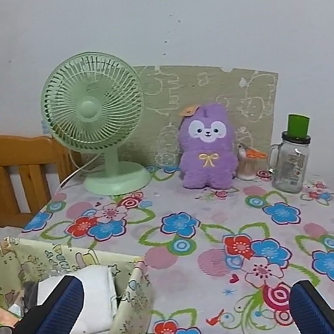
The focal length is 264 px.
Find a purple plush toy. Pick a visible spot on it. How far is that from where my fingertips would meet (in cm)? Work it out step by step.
Where the fingertips would meet: pixel (183, 273), depth: about 13.1 cm
Purple plush toy: pixel (206, 146), depth: about 60.2 cm
Ahead = object depth - fingertip depth = 60.2 - 13.1 = 47.1 cm
Right of the fingertips: about 5.2 cm
Down from the fingertips: about -17.3 cm
Straight-line distance = sqrt(ahead^2 + right^2 + down^2) = sqrt(47.1^2 + 5.2^2 + (-17.3)^2) = 50.4 cm
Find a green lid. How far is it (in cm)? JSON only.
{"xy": [298, 126], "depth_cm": 54.5}
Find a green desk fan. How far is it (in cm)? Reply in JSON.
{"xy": [92, 112], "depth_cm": 45.8}
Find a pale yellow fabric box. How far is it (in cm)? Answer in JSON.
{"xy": [122, 317], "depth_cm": 20.6}
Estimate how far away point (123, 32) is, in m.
0.571
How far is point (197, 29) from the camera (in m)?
0.565
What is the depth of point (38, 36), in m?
0.562
